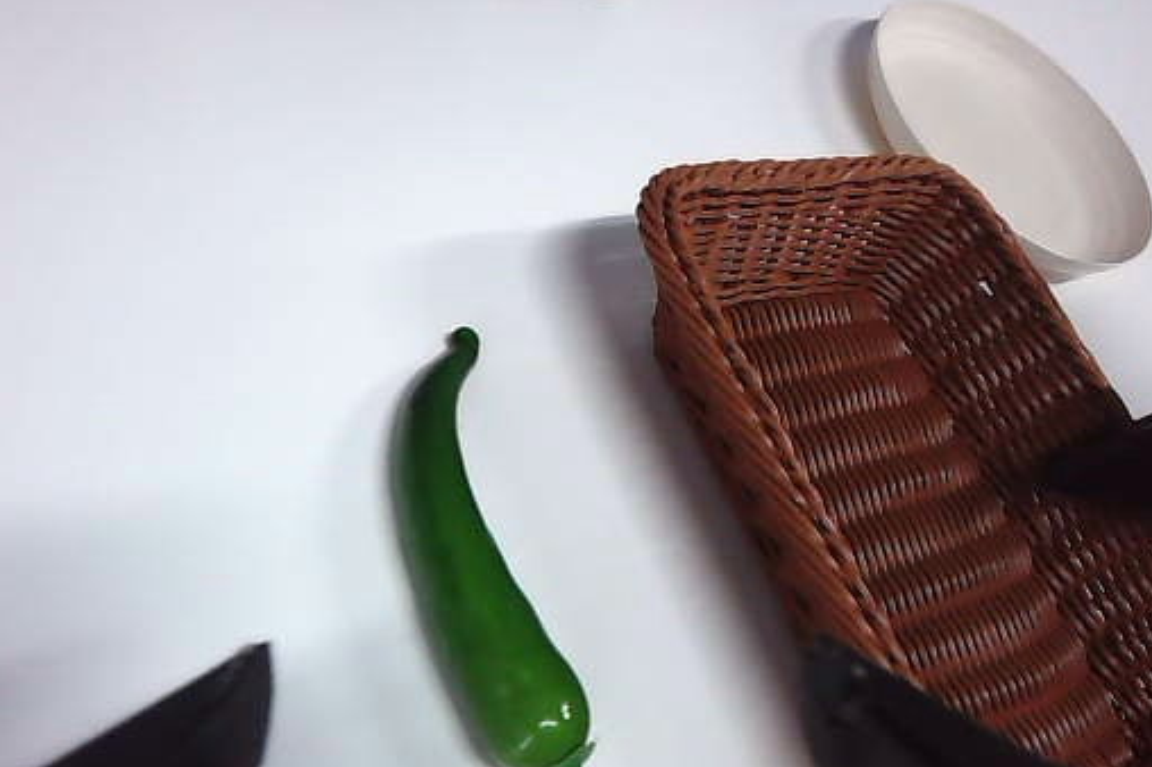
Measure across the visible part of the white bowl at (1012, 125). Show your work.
Physical span: about 19.8 cm
Edges: (870, 20), (1144, 247)
Apparent span = sqrt((1144 - 870)^2 + (247 - 20)^2) = 356 px
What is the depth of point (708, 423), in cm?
37.1
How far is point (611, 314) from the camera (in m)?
0.435
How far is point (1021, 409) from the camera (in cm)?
42.8
